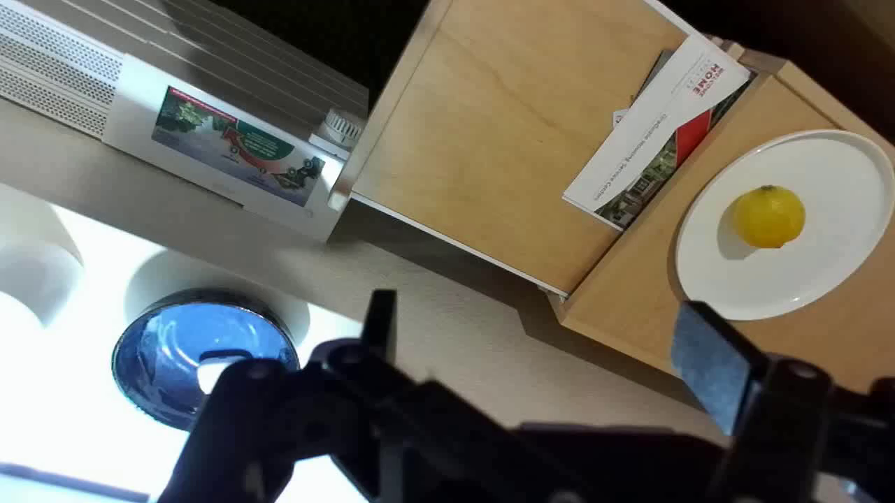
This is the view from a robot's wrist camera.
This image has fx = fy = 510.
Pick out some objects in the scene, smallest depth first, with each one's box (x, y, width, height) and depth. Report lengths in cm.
yellow lemon: [733, 185, 72, 63], 60.9 cm
white plate: [676, 130, 219, 190], 62.1 cm
white radiator: [0, 0, 367, 240], 64.1 cm
blue bowl: [112, 289, 187, 141], 64.3 cm

